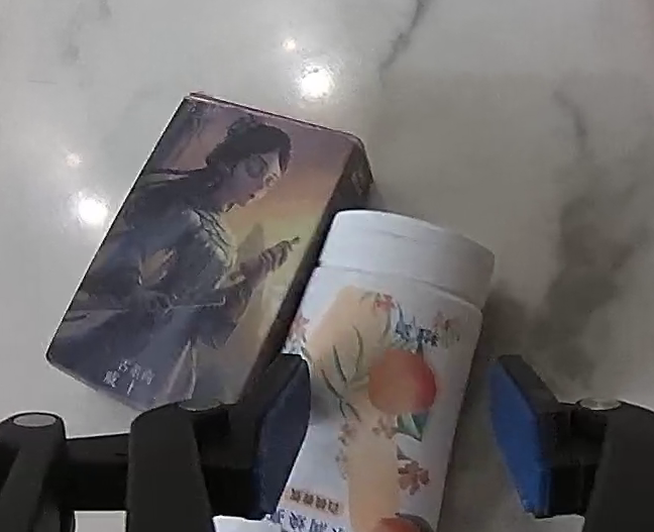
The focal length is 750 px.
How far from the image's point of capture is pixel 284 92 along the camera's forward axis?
233 mm

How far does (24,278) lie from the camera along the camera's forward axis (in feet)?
0.743

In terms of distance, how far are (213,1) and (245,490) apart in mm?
199

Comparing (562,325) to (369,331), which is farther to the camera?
(562,325)

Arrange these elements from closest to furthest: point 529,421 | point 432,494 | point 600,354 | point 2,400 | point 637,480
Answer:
point 637,480 → point 529,421 → point 432,494 → point 600,354 → point 2,400

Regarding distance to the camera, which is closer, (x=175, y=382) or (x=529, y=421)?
(x=529, y=421)

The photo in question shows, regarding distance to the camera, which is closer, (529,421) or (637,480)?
(637,480)

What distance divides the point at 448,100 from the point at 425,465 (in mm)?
112

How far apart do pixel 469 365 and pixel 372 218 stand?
0.041m

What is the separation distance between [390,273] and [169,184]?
0.068 m

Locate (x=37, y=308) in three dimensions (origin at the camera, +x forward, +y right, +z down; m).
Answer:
(0.221, -0.089, 0.014)

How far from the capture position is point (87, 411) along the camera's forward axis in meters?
0.204

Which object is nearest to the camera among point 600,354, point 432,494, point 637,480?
point 637,480

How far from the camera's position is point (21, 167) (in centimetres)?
24.5

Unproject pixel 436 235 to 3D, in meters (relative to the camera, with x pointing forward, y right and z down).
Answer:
(0.170, 0.025, -0.007)

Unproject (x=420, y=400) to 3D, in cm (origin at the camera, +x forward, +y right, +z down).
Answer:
(16.2, 2.0, 2.9)

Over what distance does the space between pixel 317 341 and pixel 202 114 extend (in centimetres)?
7.6

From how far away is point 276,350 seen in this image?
180 millimetres

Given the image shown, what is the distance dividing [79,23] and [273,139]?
12.1cm

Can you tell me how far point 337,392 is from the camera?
0.544ft

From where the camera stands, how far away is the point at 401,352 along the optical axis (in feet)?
0.539

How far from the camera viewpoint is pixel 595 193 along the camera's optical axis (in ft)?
0.650

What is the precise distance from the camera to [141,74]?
249 mm
